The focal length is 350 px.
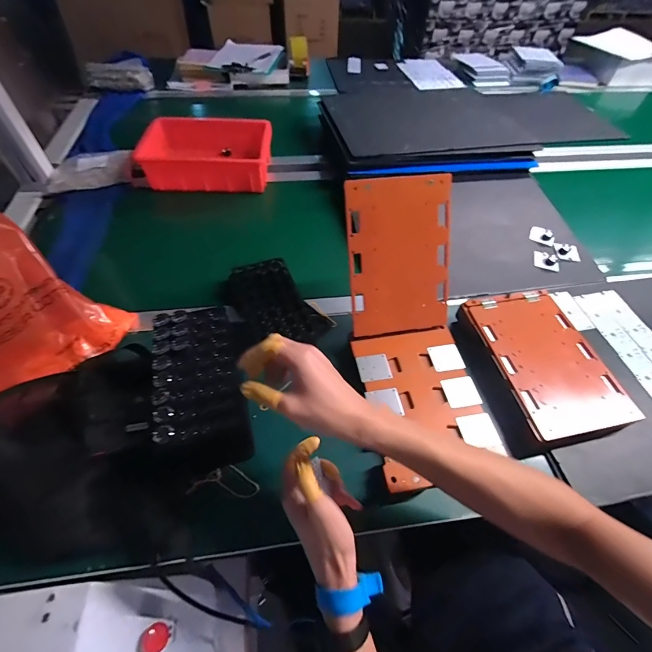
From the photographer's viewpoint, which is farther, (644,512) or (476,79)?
(476,79)

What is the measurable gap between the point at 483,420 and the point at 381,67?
1.38 m

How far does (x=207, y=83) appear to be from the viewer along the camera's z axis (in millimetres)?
1121

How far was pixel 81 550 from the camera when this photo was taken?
401 mm

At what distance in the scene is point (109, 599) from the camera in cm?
41.3

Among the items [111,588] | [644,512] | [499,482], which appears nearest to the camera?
[499,482]

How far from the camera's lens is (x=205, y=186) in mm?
817

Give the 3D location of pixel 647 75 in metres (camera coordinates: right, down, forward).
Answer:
(1.115, -0.868, 1.200)

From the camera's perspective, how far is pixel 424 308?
22.13 inches

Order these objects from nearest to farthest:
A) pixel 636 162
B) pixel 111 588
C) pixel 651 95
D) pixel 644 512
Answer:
pixel 111 588
pixel 644 512
pixel 636 162
pixel 651 95

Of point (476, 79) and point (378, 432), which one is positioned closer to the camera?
point (378, 432)

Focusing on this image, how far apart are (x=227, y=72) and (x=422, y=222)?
0.99 metres

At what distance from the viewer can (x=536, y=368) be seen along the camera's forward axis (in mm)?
524

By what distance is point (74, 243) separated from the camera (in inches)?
26.87

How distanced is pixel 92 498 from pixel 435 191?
1.976 ft

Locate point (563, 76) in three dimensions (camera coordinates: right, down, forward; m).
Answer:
(0.815, -0.857, 1.187)

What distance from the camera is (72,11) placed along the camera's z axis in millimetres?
1701

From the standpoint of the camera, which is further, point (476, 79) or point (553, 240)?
point (476, 79)

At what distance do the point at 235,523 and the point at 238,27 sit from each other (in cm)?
251.3

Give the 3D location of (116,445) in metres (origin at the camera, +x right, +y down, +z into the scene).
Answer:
(-0.262, 0.149, 0.432)

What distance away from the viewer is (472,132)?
100.4 centimetres

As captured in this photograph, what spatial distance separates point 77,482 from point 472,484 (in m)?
0.44

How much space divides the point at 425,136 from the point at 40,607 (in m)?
1.31
